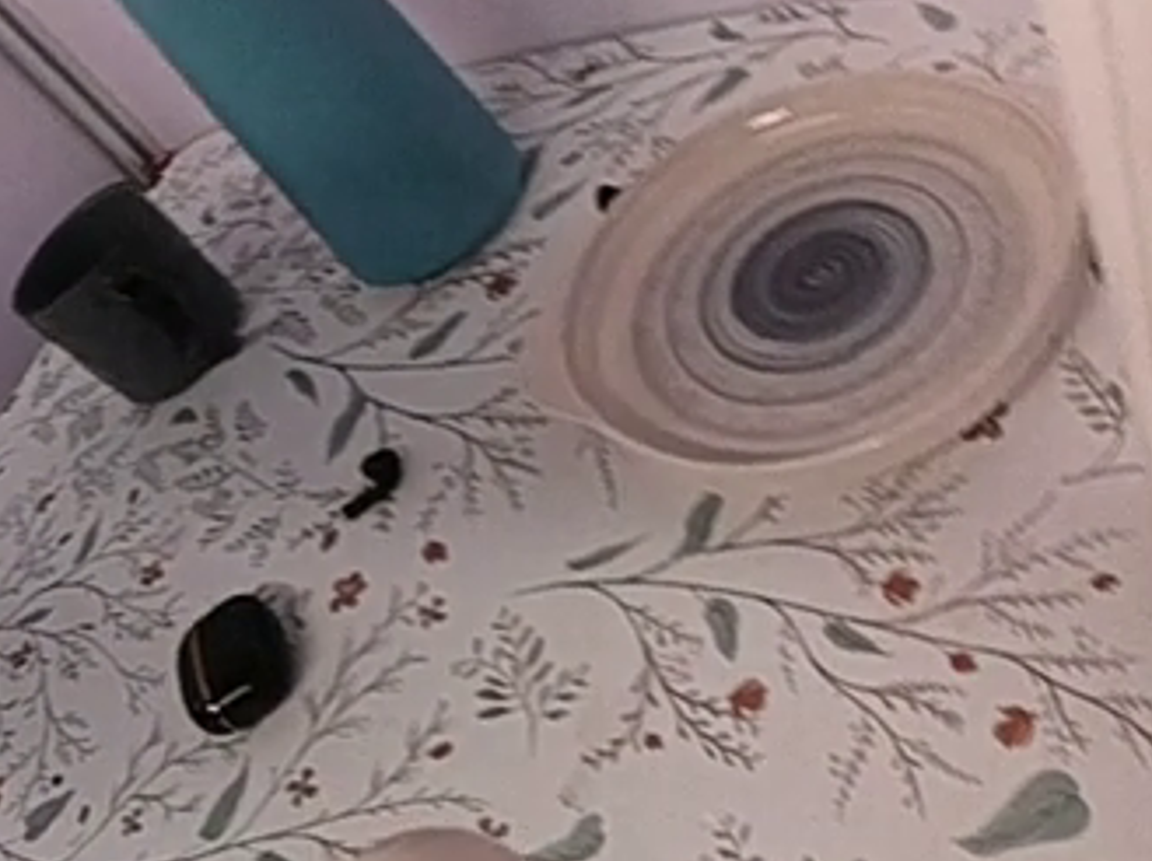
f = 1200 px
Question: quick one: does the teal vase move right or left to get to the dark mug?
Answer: Left

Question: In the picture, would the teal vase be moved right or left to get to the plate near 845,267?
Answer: Right

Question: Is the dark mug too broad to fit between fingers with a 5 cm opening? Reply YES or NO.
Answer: YES

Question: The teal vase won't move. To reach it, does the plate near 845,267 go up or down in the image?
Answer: Up

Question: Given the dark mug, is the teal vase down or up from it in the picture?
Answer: Up

